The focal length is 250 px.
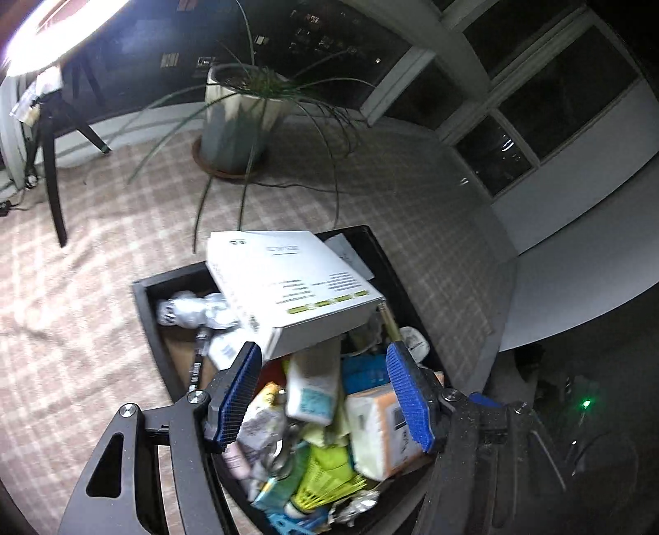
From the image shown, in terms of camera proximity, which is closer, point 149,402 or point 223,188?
point 149,402

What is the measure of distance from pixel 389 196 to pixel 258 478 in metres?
0.560

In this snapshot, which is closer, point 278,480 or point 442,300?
point 278,480

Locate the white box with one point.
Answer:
(288, 284)

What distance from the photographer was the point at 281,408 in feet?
0.608

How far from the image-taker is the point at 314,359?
211 millimetres

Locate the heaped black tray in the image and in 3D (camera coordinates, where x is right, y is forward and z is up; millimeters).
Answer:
[144, 296], at (-171, 191, -19)

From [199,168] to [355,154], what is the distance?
1.208ft

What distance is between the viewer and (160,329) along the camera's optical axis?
21.7 cm

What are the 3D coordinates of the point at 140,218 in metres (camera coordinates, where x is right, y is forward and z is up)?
(-0.238, 0.252, 0.074)

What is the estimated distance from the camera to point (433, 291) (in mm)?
483

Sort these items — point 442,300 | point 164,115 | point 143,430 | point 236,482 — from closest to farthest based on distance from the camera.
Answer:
point 143,430 < point 236,482 < point 164,115 < point 442,300

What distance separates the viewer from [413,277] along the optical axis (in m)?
0.465

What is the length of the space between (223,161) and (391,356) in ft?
1.154

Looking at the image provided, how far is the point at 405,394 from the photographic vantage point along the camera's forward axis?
87mm

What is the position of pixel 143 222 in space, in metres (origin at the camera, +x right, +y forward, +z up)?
(-0.232, 0.253, 0.069)

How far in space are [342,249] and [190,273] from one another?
185 mm

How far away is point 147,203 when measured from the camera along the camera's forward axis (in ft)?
0.864

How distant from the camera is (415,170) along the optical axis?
0.693 meters
